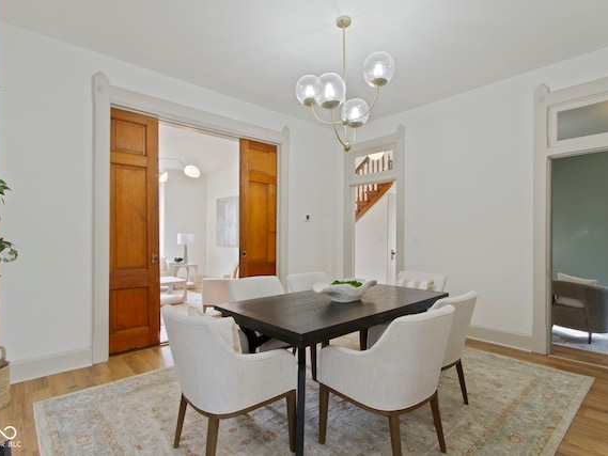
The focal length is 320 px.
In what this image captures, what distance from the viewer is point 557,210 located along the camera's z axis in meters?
5.67

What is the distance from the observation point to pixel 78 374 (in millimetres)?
2885

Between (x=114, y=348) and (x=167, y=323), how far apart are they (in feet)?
7.26

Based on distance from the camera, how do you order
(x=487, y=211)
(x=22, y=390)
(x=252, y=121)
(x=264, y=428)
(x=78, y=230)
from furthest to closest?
(x=252, y=121), (x=487, y=211), (x=78, y=230), (x=22, y=390), (x=264, y=428)

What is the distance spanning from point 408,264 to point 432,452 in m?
2.79

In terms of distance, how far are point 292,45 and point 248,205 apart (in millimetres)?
2121

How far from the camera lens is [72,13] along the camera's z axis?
2.59 metres

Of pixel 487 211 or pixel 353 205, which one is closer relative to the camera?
pixel 487 211

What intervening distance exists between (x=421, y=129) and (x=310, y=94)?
2.44 meters

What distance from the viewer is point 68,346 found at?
3.00 m

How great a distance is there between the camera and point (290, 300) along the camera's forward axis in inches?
95.8

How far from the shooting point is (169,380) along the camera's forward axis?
273 cm

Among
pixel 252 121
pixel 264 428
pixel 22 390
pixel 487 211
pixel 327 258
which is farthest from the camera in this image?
pixel 327 258

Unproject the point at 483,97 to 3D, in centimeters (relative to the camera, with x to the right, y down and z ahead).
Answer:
(211, -153, 371)

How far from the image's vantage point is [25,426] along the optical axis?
2.10 m

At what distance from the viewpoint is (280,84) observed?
12.4 ft

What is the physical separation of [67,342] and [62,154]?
171 centimetres

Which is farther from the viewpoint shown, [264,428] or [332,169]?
[332,169]

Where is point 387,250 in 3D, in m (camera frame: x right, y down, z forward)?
(1.71, 0.46, 6.52)

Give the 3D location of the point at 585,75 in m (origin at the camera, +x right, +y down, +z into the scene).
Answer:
(2.73, -1.48, 3.04)

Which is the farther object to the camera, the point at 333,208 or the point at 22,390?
the point at 333,208

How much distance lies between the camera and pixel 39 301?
2.87 meters

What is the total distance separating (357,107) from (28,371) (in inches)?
140
